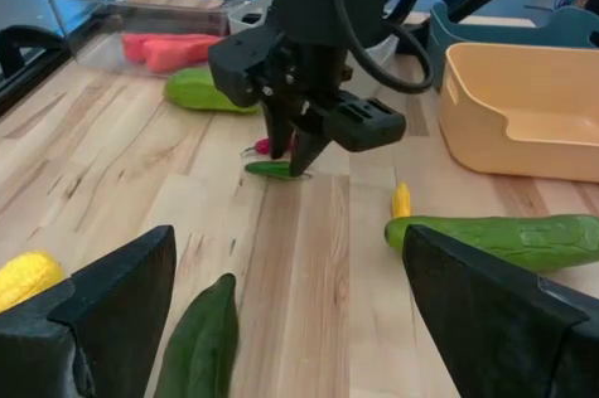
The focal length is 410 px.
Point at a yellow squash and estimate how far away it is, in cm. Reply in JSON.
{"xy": [30, 273], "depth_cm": 26.6}
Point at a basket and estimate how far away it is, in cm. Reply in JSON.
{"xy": [546, 106], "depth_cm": 46.9}
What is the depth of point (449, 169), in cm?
40.6
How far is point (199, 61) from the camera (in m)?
0.570
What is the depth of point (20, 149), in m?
0.429
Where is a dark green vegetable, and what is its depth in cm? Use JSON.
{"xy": [202, 345], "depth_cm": 24.1}
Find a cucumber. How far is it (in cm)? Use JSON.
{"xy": [552, 242], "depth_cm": 28.9}
